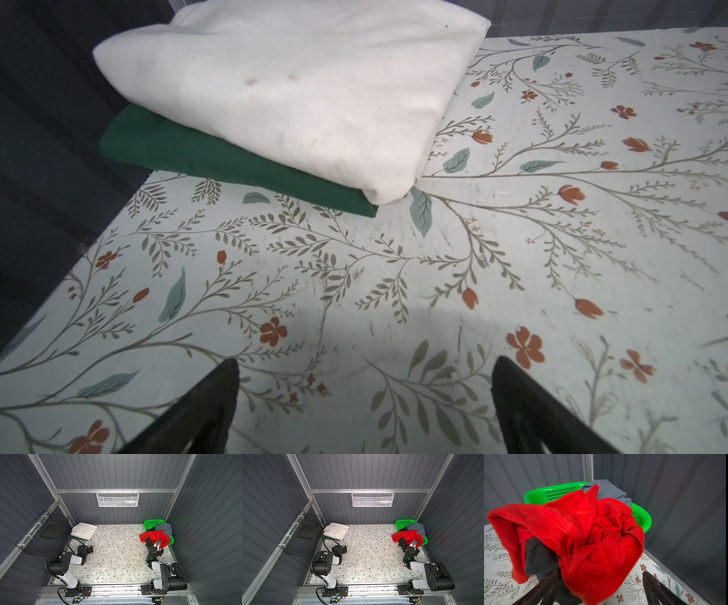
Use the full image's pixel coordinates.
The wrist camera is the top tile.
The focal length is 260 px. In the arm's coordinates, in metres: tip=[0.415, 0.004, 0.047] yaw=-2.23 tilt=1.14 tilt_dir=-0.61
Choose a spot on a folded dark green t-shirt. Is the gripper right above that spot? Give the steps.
Folded dark green t-shirt: at (220, 165)
Going straight down, the gripper lands at: (369, 388)
Offset right in the picture ≈ -0.102 m
Offset up in the picture ≈ 0.131 m
Picture right, in the arm's axes = (cos(yaw), sin(yaw)) = (cos(-2.23), sin(-2.23)) = (-0.612, -0.790)
Picture up, in the arm's axes = (-sin(yaw), cos(yaw)) = (0.790, -0.612)
Move = offset right * picture right + offset up * picture up = -0.102 * (-0.612, -0.790) + 0.131 * (0.790, -0.612) = (0.166, 0.000) m
Goal = tip + move = (0.415, 0.004) + (0.166, 0.000) = (0.581, 0.004) m
Length of the move = sqrt(0.166^2 + 0.000^2) = 0.166 m
Lined up (within 0.02 m)? 0.166 >= 0.02, so no
